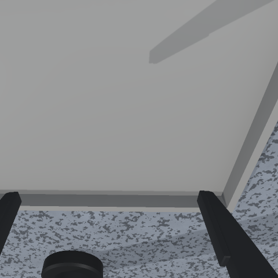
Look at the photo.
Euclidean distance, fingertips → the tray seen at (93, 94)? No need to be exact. 9 cm from the fingertips.
